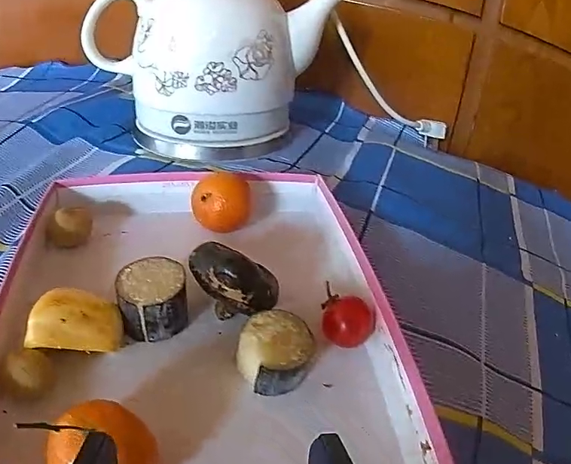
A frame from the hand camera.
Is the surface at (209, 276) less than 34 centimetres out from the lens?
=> Yes
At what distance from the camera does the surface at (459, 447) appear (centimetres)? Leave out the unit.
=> 18.9
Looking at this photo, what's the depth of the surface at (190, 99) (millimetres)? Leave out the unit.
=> 366
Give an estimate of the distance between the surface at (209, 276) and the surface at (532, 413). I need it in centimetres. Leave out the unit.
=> 19.0
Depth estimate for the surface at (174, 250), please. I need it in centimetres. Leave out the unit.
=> 27.9
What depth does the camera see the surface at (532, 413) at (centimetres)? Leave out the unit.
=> 21.6
